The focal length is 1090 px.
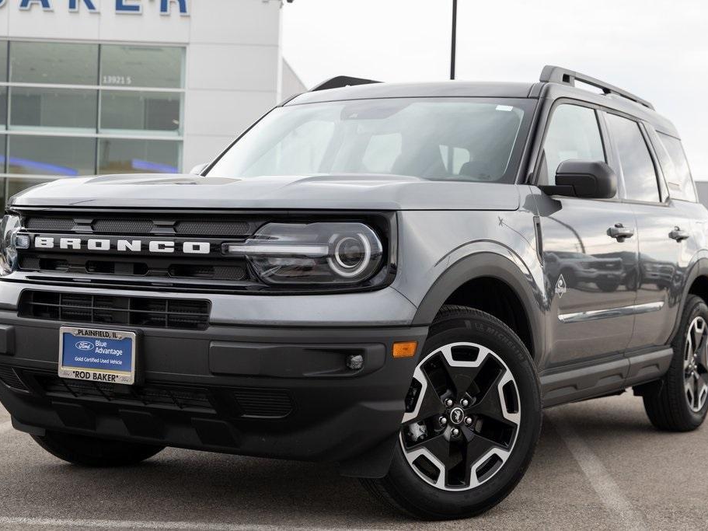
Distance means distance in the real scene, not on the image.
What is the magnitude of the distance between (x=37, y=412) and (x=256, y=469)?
121 cm

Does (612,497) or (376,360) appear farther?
(612,497)

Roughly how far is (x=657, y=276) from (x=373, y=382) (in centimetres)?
268

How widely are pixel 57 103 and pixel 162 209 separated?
25.8 m

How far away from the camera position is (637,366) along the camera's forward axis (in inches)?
228

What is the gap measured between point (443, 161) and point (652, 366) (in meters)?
1.97

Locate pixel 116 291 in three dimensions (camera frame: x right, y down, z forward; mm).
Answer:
(-860, 95, 3943)

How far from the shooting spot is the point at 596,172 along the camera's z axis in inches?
188

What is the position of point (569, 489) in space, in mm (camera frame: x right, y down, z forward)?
(971, 1009, 4910)

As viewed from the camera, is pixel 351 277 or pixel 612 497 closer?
pixel 351 277

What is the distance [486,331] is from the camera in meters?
4.22

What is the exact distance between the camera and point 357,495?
4.63m

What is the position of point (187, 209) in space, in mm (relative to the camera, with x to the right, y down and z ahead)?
(-592, -199, 3883)

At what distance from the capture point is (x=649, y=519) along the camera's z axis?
4363mm

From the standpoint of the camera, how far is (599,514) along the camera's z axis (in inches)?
175

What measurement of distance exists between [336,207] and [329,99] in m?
2.06

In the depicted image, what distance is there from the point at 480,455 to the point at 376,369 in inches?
29.9

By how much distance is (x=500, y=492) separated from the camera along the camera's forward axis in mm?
4291

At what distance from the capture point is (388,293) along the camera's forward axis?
3767mm

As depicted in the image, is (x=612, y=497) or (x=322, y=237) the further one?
(x=612, y=497)

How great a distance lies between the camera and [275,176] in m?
4.28
